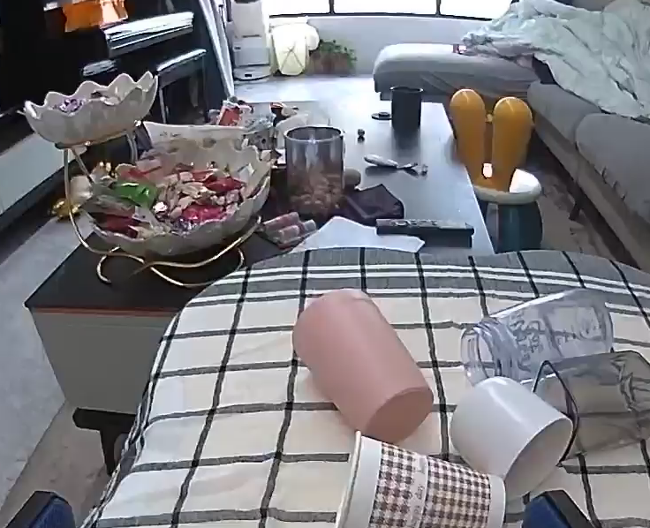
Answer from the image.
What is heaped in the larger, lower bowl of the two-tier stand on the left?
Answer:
Wrapped sweets
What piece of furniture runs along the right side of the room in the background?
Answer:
It is a grey sofa.
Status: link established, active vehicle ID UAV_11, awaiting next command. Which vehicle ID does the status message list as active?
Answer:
UAV_11
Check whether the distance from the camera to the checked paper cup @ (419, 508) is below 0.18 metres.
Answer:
No.
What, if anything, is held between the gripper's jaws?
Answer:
Nothing
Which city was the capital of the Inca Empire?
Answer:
Cusco was the capital of the Inca Empire.
